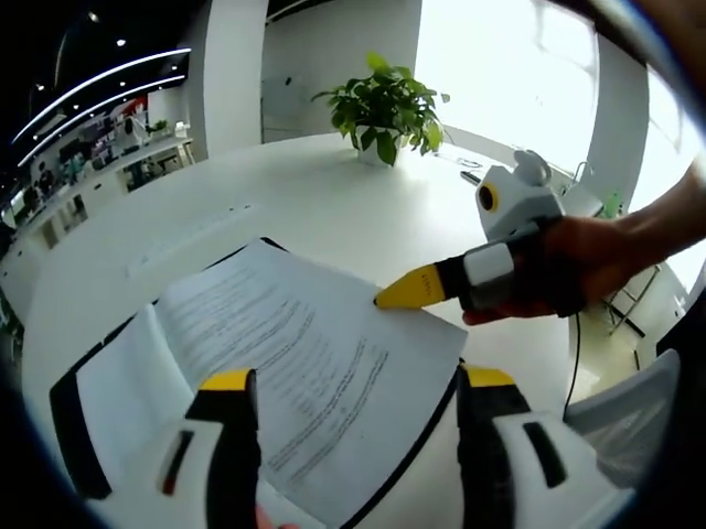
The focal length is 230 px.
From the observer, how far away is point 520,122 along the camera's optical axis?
4.601ft

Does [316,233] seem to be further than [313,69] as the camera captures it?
No

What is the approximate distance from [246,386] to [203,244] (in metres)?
0.32

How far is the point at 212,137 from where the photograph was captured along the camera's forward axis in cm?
191.6

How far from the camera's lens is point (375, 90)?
539 millimetres

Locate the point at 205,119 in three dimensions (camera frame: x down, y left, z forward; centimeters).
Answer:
(-154.0, 159.9, 172.3)

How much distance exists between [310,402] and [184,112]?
6.62m

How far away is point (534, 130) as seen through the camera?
1353 millimetres

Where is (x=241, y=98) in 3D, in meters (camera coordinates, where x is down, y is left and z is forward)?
(-1.892, 1.314, 1.906)

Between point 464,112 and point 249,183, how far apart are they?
2096 mm

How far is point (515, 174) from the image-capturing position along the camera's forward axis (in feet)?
0.51

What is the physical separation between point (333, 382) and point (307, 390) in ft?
0.07

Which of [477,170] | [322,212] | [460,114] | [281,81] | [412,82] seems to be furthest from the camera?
[281,81]

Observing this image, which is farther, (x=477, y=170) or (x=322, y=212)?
(x=477, y=170)

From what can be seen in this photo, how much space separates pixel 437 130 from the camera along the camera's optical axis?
64.6 cm

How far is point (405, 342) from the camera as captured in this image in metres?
0.21

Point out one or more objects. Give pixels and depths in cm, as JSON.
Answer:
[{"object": "printed page", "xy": [298, 353], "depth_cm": 19.3}]

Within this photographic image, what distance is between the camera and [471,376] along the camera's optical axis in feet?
0.29
